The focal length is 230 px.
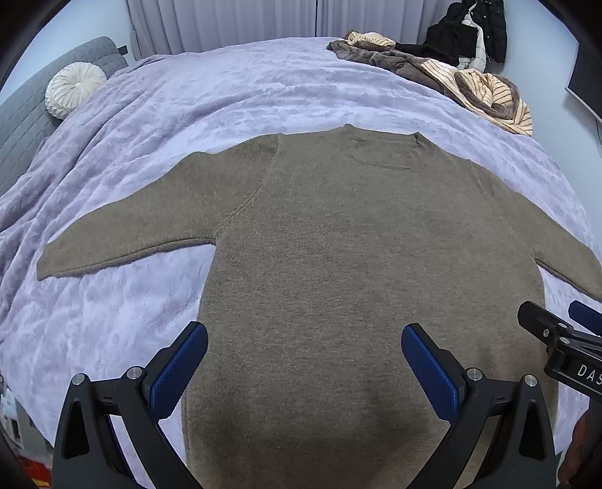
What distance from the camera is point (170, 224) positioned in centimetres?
25.0

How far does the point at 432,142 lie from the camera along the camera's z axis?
32.2cm

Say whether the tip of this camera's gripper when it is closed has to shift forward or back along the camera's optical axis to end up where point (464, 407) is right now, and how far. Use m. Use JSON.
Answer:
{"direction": "back", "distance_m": 0.082}

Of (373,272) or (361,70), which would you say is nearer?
(373,272)

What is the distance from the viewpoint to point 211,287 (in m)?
0.205

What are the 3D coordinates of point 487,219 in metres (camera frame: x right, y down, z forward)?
(0.256, -0.052, 0.243)

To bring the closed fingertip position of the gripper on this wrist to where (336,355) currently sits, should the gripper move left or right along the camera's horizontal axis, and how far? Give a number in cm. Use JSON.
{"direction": "right", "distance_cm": 2.7}

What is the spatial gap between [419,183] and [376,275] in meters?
0.162

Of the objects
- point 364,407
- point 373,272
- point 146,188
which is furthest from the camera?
point 146,188

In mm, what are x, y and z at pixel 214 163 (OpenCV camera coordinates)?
(-123, -129, 288)

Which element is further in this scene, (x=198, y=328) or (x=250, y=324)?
(x=250, y=324)

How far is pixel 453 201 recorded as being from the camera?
0.847 ft

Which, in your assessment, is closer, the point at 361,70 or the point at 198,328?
the point at 198,328

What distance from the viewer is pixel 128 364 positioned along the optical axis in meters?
0.163

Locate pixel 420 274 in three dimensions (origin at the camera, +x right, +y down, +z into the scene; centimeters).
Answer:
(11.4, 1.7, 20.3)

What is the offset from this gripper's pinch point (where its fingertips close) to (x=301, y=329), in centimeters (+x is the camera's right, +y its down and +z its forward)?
(-0.1, 2.5, 5.2)

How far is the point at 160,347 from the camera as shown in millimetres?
177

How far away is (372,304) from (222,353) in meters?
0.133

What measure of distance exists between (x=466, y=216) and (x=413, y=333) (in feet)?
0.775

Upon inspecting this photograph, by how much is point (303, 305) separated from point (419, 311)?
103 mm

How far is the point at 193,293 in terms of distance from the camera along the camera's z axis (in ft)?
0.693

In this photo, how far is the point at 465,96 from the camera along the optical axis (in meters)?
0.403

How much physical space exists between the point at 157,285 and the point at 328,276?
0.588 feet

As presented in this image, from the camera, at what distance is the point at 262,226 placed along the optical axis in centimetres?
24.0

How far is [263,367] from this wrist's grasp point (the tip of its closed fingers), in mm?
72

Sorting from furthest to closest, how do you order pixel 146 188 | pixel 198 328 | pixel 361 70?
pixel 361 70, pixel 146 188, pixel 198 328

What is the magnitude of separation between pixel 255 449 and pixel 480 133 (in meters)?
0.642
